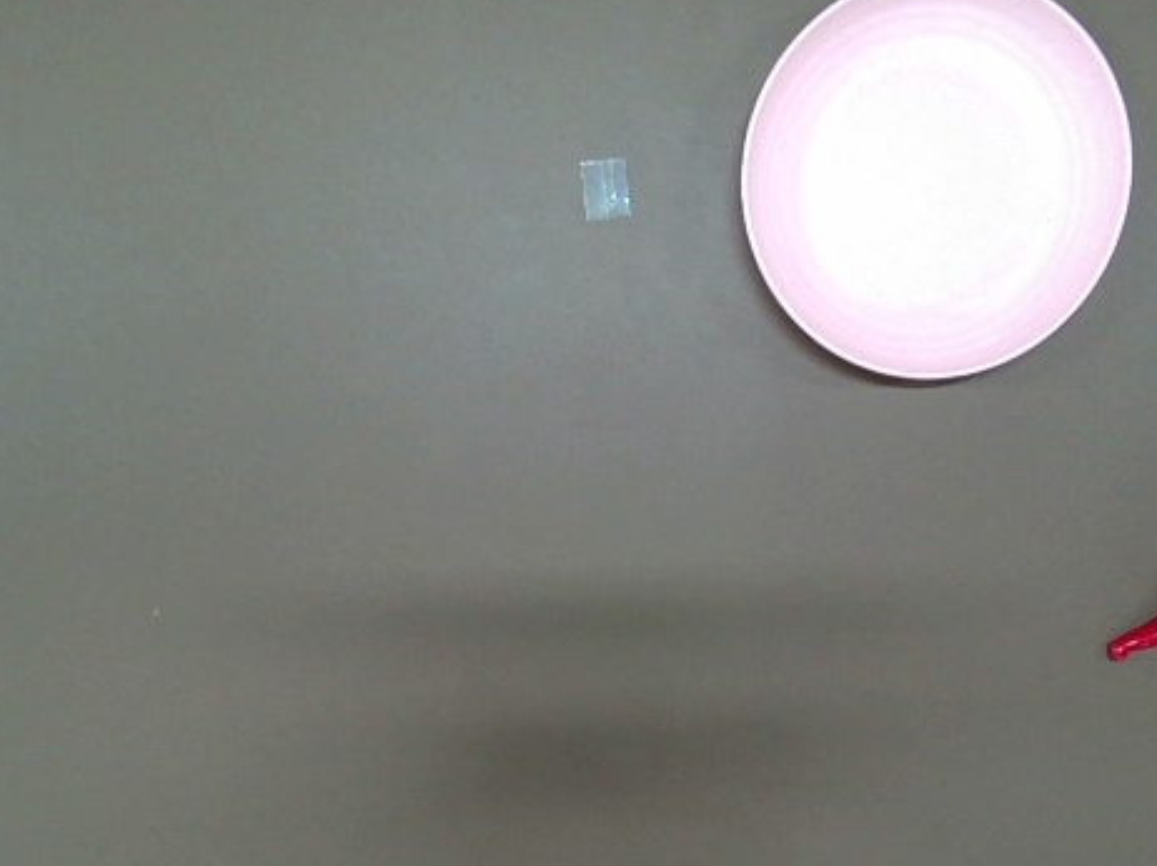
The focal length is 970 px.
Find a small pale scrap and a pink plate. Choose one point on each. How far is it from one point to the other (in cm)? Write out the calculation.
Small pale scrap: pixel (607, 191), depth ≈ 51.0 cm
Pink plate: pixel (940, 146), depth ≈ 49.4 cm
Gap across the image ≈ 17.2 cm
Depth gap = 51.0 - 49.4 = 1.6 cm
Total distance = √(gap across the image² + depth gap²) = √(17.2² + 1.6²) = 17.3 cm
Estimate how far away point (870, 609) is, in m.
0.553
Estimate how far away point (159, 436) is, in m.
0.538
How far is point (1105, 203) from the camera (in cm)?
48.9
